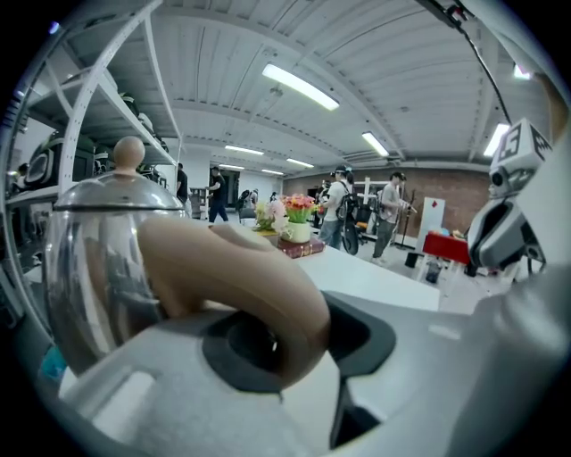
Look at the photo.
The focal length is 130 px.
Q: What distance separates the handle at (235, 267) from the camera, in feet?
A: 0.2 ft
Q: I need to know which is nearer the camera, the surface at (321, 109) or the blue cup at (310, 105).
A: I can't answer that: there isn't a blue cup in the photo.
